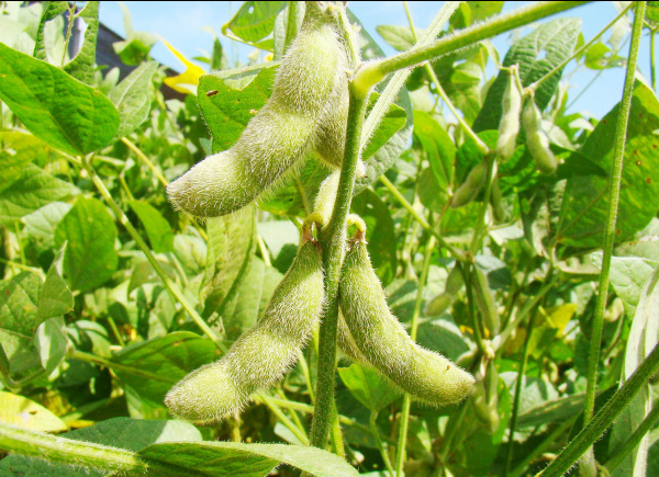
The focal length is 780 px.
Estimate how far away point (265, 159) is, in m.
0.150
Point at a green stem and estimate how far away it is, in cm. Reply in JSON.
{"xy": [334, 269], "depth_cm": 16.2}
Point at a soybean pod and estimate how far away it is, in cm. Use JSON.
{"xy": [257, 347], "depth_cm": 15.8}
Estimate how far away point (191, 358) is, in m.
0.228
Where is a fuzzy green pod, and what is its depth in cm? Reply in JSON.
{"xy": [270, 127], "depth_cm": 15.0}
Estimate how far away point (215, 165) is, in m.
0.149
